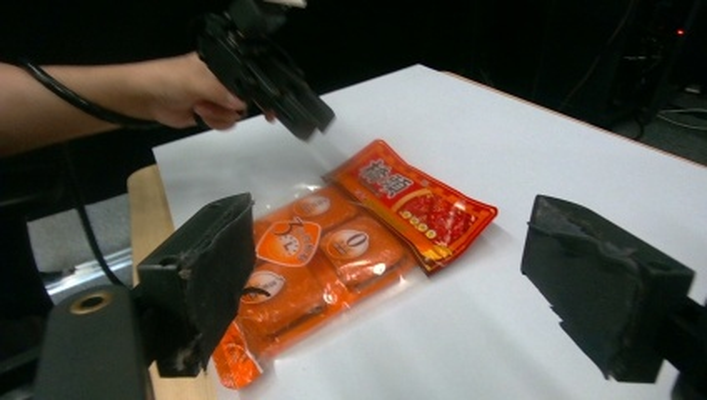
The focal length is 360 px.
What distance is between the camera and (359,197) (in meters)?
0.38

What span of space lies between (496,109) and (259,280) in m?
0.41

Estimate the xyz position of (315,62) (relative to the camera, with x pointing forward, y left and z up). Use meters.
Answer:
(1.296, 0.132, 0.491)

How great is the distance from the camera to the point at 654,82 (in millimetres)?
1367

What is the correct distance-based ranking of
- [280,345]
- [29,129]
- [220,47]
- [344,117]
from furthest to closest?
[344,117]
[29,129]
[220,47]
[280,345]

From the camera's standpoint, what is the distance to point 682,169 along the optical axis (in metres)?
0.38

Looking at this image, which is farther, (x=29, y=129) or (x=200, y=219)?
(x=29, y=129)

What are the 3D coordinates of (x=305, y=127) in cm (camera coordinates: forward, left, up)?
(32.1, 4.1, 6.4)

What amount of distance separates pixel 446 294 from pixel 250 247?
22.6 cm

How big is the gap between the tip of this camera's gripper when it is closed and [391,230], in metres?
0.22

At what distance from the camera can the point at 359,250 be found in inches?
12.29

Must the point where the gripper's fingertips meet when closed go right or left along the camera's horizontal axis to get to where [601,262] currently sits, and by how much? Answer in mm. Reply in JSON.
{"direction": "right", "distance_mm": 40}

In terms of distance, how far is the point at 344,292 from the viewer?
0.951 feet

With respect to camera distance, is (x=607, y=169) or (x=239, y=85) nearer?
(x=239, y=85)

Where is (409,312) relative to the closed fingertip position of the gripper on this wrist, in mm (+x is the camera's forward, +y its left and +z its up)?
(164, -34, -80)

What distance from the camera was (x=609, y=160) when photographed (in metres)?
0.40

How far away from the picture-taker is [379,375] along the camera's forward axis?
241 millimetres

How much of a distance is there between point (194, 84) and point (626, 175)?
44.8 cm

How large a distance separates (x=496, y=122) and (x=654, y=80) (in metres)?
1.47

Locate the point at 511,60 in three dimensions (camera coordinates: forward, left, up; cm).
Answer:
(147.8, -64.9, 56.9)

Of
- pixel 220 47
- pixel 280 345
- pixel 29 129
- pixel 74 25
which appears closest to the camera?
pixel 280 345

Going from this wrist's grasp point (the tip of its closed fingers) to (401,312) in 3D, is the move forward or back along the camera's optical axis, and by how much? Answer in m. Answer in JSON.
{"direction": "forward", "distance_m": 0.165}

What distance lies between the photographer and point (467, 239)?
12.26 inches

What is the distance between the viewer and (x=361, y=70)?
4.648 ft

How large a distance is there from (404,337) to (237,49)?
0.887 feet

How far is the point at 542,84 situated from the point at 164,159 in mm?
1479

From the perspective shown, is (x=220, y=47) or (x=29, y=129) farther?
(x=29, y=129)
